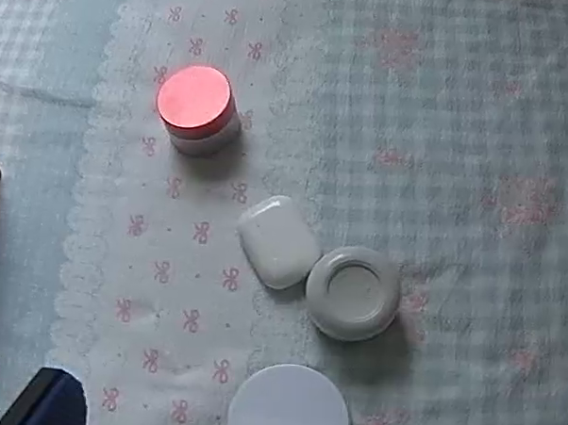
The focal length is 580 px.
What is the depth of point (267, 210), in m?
0.376
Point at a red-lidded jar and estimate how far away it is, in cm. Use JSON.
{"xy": [197, 112], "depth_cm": 38.0}
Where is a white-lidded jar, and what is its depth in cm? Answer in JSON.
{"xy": [290, 423], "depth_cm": 30.6}
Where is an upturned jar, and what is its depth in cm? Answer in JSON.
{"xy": [353, 293], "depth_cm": 32.8}
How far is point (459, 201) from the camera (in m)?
0.389
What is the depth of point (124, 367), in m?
0.355
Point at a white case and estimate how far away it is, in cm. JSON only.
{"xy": [279, 242], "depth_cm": 36.7}
